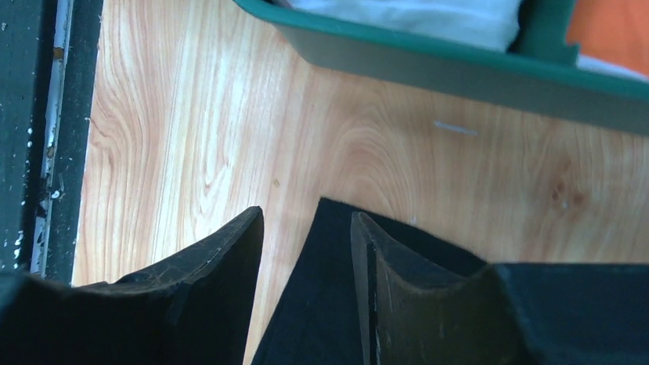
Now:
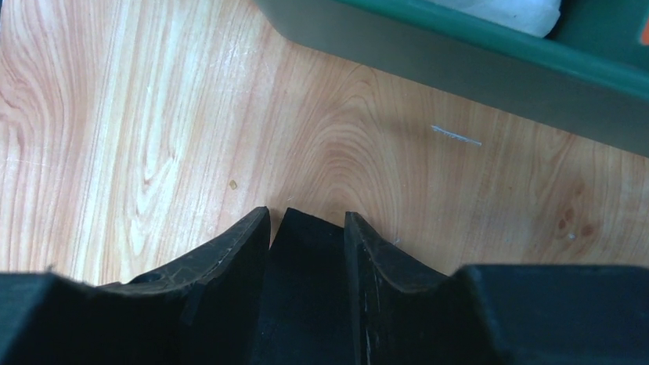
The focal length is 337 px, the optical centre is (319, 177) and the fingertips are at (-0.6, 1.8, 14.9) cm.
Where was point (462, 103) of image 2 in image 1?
[457, 101]
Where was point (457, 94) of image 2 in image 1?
[452, 94]
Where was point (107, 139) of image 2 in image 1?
[175, 155]
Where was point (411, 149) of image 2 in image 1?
[418, 143]
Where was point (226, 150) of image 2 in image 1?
[269, 156]
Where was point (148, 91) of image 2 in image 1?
[205, 114]
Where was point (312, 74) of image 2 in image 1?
[333, 89]
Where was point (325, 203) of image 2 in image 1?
[351, 192]
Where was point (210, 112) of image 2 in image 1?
[255, 126]
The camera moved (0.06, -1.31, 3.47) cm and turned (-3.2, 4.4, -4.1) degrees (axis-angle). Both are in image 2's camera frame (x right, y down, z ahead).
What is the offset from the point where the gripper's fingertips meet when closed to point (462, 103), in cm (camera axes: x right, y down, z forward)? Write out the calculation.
Match in image 1: (457, 101)
Lens distortion: small
Without the rotation = (457, 101) rotated by (3.2, -4.4, 4.1) degrees = (435, 92)
Shift in x = 435 - 462 = -27 px
Pixels from centre = 435 - 319 = 116 px
Depth = (focal length * move right - pixels from centre * move ahead) / shift = (337 * 0.06 - 116 * 3.47) / (-27) = (20.22 - 402.52) / (-27) = -382.3 / (-27) = 14.2 cm
Right of the camera = (x - centre x) * depth / focal length = (462 - 319) * 14.2 / 337 = 6.0 cm
Down from the camera = (y - centre y) * depth / focal length = (103 - 177) * 14.2 / 337 = -3.1 cm
From the fingertips = (right, down, depth) - fingertips = (6.0, -3.1, 14.2) - (-0.6, 1.8, 14.9) = (6.6, -4.9, -0.7) cm
Would closing now pinch that exact spot? no
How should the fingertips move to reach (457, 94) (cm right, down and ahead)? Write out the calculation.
Match in image 1: (452, 94)
Lens distortion: small
Without the rotation = (452, 94) rotated by (3.2, -4.4, 4.1) degrees = (431, 85)
Shift in x = 431 - 457 = -26 px
Pixels from centre = 431 - 319 = 112 px
Depth = (focal length * move right - pixels from centre * move ahead) / shift = (337 * 0.06 - 112 * 3.47) / (-26) = (20.22 - 388.64) / (-26) = -368.42 / (-26) = 14.2 cm
Right of the camera = (x - centre x) * depth / focal length = (457 - 319) * 14.2 / 337 = 5.8 cm
Down from the camera = (y - centre y) * depth / focal length = (94 - 177) * 14.2 / 337 = -3.5 cm
From the fingertips = (right, down, depth) - fingertips = (5.8, -3.5, 14.2) - (-0.6, 1.8, 14.9) = (6.4, -5.3, -0.7) cm
Would closing now pinch that exact spot? no
